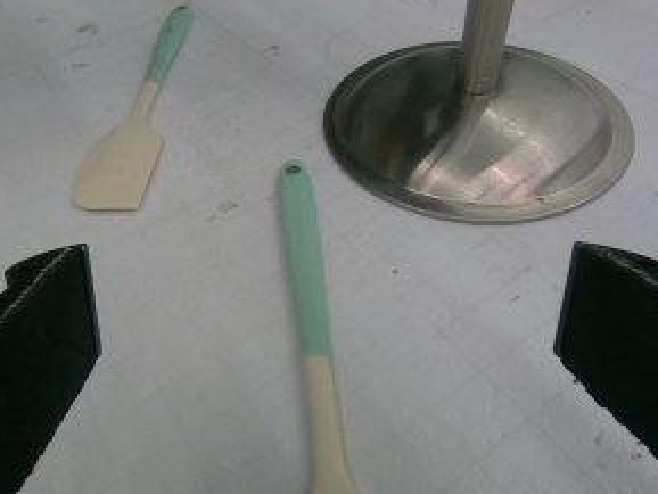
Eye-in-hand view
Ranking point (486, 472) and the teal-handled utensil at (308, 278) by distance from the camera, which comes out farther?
The teal-handled utensil at (308, 278) is further.
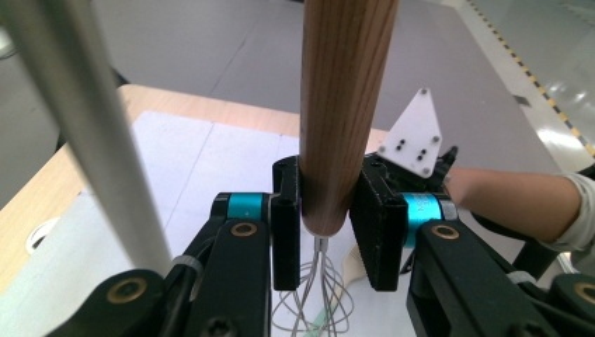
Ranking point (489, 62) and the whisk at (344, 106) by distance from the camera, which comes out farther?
Point (489, 62) is further.
